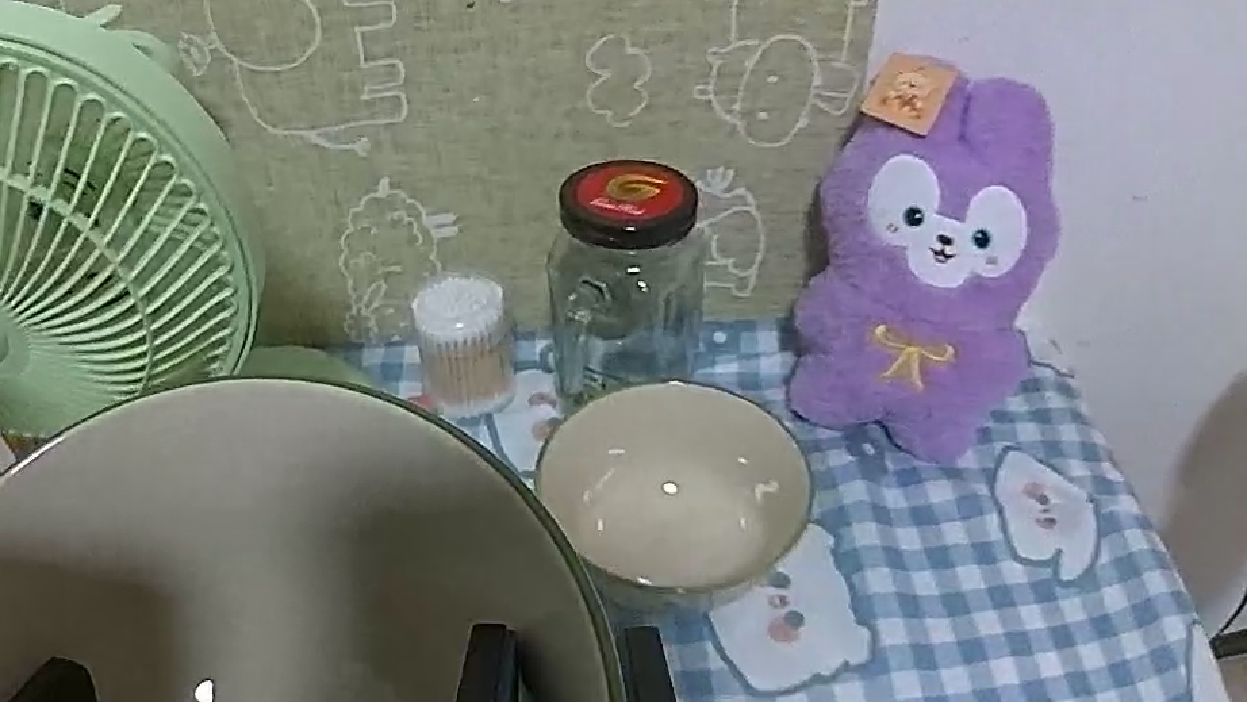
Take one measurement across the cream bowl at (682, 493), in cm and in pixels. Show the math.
True size ~ 11.5 cm
Edge pixels: (611, 392), (750, 584)
Size in the image = sqrt((750 - 611)**2 + (584 - 392)**2) = 237 px
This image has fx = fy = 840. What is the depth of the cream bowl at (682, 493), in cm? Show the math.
Distance = focal length * true size / size in the image = 840 * 11.5 / 237 = 40.8 cm
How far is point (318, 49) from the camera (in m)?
0.404
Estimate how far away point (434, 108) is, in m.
0.434
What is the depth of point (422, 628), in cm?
13.8
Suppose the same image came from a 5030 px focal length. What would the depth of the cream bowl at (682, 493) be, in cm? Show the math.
Distance = focal length * true size / size in the image = 5030 * 11.5 / 237 = 244.1 cm
